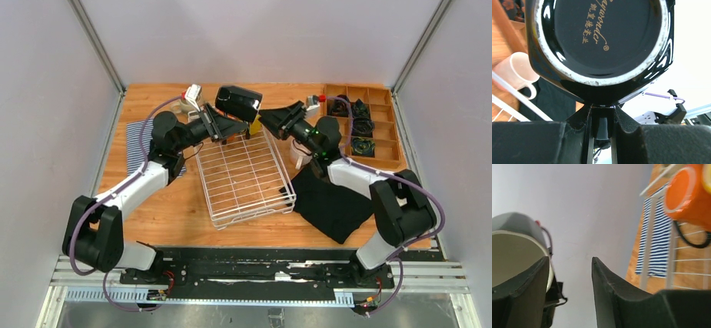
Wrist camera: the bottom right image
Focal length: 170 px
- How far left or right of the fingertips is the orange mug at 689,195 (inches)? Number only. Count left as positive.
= -6.2
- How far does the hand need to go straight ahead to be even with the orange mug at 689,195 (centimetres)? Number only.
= 10.9
